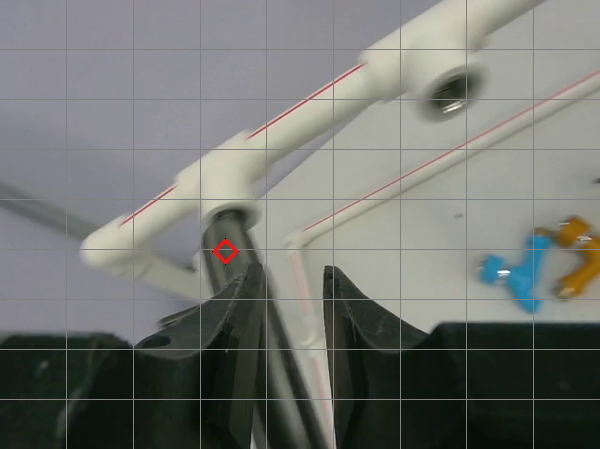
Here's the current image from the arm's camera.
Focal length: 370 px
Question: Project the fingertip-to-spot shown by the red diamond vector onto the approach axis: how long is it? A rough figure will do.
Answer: 4 centimeters

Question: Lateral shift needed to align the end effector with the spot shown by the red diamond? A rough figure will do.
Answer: 4 centimeters left

